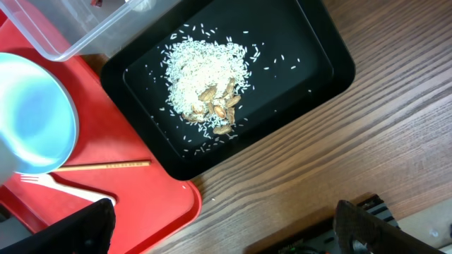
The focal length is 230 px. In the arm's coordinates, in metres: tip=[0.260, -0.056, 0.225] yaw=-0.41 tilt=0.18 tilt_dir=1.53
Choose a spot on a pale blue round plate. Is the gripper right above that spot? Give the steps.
Pale blue round plate: pixel (38, 111)
Where the gripper would land: (235, 107)
Gap right in the picture ~ -0.299 m
Gap up in the picture ~ -0.010 m
Picture right, in the arm's axes = (cos(yaw), sin(yaw)) = (cos(-0.41), sin(-0.41)) = (0.917, -0.399)
Picture up, in the arm's axes = (-sin(yaw), cos(yaw)) = (0.399, 0.917)
Move = gap right * picture right + gap up * picture up = -0.299 * (0.917, -0.399) + (-0.010) * (0.399, 0.917) = (-0.278, 0.110) m
Target = tip + move = (0.260, -0.056) + (-0.278, 0.110) = (-0.018, 0.054) m
Distance to move = sqrt((-0.278)**2 + 0.110**2) = 0.299 m
Lined up (within 0.02 m)? 0.299 >= 0.02, so no
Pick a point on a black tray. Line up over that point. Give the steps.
Black tray: pixel (289, 25)
Where the gripper would land: (235, 107)
Gap right in the picture ~ 0.066 m
Gap up in the picture ~ 0.106 m
Picture right, in the arm's axes = (cos(yaw), sin(yaw)) = (cos(-0.41), sin(-0.41)) = (0.917, -0.399)
Picture up, in the arm's axes = (-sin(yaw), cos(yaw)) = (0.399, 0.917)
Move = gap right * picture right + gap up * picture up = 0.066 * (0.917, -0.399) + 0.106 * (0.399, 0.917) = (0.103, 0.071) m
Target = tip + move = (0.260, -0.056) + (0.103, 0.071) = (0.363, 0.015) m
Distance to move = sqrt(0.103**2 + 0.071**2) = 0.125 m
Lined up already (within 0.02 m)? 0.125 >= 0.02, so no
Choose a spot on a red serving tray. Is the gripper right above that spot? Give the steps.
Red serving tray: pixel (157, 207)
Where the gripper would land: (235, 107)
Gap right in the picture ~ -0.128 m
Gap up in the picture ~ -0.170 m
Picture right, in the arm's axes = (cos(yaw), sin(yaw)) = (cos(-0.41), sin(-0.41)) = (0.917, -0.399)
Picture up, in the arm's axes = (-sin(yaw), cos(yaw)) = (0.399, 0.917)
Move = gap right * picture right + gap up * picture up = -0.128 * (0.917, -0.399) + (-0.170) * (0.399, 0.917) = (-0.185, -0.105) m
Target = tip + move = (0.260, -0.056) + (-0.185, -0.105) = (0.075, -0.161) m
Distance to move = sqrt((-0.185)**2 + (-0.105)**2) = 0.213 m
Lined up (within 0.02 m)? 0.213 >= 0.02, so no
